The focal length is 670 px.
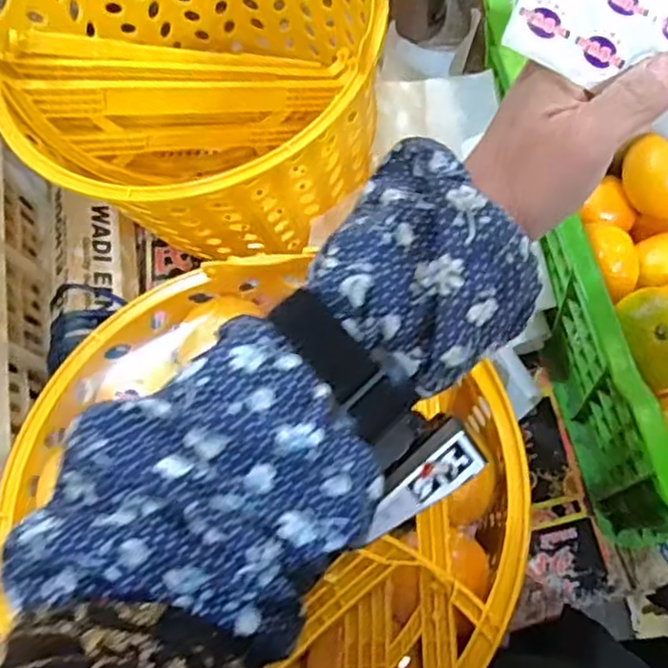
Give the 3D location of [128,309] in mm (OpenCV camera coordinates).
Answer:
(-141, -18, 500)

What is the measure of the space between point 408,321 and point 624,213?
0.362 m

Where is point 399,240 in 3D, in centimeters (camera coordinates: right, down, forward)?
(2.7, -3.7, 25.9)

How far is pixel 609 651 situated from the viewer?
411mm

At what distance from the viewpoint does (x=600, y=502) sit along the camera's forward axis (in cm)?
56.5

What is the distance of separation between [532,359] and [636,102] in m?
0.403

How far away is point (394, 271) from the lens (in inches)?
9.99

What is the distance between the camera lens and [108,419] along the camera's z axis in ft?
0.804

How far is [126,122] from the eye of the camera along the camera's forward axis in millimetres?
630

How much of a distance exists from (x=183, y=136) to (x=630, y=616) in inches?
43.19

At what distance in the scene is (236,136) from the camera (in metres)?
0.689

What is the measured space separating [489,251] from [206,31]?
632 millimetres

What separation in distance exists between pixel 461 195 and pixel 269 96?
48.5 cm

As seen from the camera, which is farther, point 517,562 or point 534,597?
point 534,597

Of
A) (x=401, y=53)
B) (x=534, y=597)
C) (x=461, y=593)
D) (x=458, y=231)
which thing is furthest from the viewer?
(x=401, y=53)

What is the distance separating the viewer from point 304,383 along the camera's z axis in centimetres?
24.9

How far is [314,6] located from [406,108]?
194 mm

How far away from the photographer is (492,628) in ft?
1.200

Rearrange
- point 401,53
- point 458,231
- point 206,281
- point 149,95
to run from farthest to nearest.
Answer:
point 401,53
point 149,95
point 206,281
point 458,231

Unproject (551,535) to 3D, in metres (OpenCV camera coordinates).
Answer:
(0.194, 0.177, 0.575)

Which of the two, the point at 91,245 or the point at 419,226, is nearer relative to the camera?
the point at 419,226

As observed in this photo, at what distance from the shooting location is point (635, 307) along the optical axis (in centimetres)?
43.8

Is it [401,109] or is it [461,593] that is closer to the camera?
[461,593]
